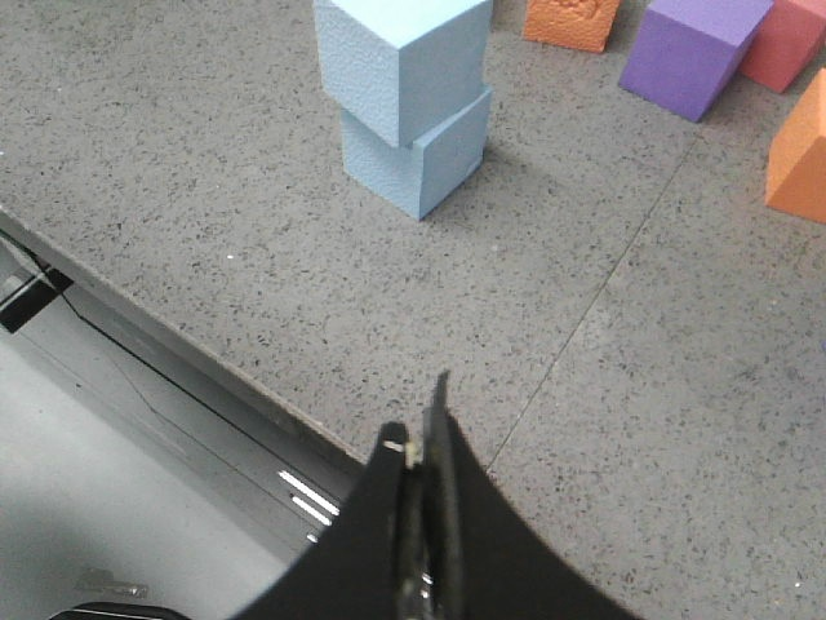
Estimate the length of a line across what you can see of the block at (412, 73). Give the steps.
Actual span: about 8.1 cm
Edge pixels: (322, 73), (482, 73)
Span in the image = 482 - 322 = 160 px
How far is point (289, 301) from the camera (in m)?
0.336
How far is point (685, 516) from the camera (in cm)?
28.4
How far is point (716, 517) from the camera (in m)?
0.285
